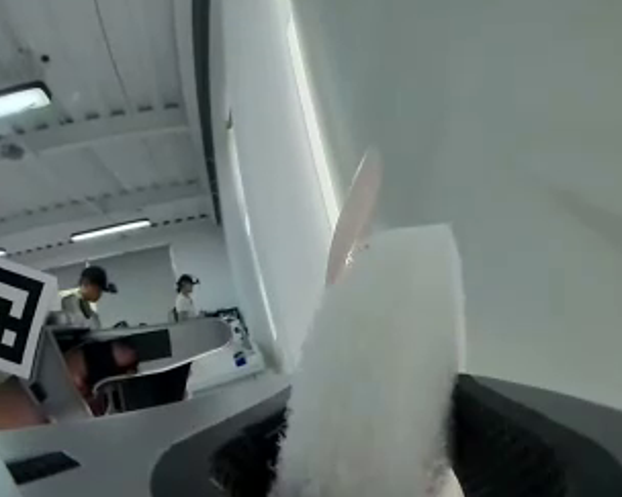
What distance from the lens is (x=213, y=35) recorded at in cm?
165.4

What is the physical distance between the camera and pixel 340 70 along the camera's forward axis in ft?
1.804

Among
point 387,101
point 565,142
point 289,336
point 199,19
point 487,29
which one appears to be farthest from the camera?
point 199,19

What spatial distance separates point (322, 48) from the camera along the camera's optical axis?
613 millimetres

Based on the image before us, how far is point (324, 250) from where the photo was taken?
74.2cm

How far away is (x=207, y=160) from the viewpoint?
10.897 feet

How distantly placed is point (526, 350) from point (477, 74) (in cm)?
30.7

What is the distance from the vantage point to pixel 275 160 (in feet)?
2.458

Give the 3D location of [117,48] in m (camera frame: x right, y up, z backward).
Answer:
(-1.426, 1.329, -1.831)

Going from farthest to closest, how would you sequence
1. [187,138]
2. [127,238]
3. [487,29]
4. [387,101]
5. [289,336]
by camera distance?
1. [127,238]
2. [187,138]
3. [289,336]
4. [387,101]
5. [487,29]

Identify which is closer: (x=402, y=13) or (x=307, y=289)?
(x=402, y=13)

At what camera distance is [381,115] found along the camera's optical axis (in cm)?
44.8

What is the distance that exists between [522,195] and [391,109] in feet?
0.820

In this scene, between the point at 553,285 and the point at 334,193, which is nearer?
the point at 553,285

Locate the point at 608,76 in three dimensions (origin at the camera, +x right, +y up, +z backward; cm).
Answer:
(20.8, 12.3, -13.5)

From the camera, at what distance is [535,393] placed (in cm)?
7.0

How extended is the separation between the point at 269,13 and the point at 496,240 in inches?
35.79

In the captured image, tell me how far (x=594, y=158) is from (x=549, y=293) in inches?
5.38

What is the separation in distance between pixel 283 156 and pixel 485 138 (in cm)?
55.6

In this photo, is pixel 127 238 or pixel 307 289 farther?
pixel 127 238

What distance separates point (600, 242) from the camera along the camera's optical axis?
0.583ft

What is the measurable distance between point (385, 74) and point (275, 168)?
395 mm

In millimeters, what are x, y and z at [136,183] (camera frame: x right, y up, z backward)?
(-2228, 771, -3774)
